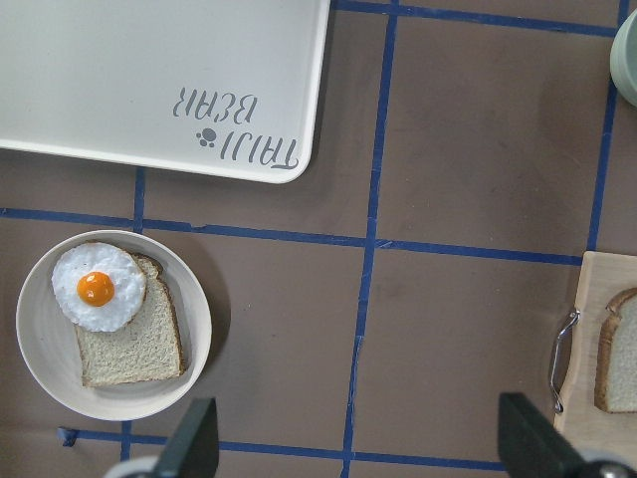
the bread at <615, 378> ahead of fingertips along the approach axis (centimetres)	31.2
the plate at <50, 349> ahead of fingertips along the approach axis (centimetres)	31.3
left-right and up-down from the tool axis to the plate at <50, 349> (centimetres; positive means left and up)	+29.6, -9.2
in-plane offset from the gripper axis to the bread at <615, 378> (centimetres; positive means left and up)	-29.6, -12.4
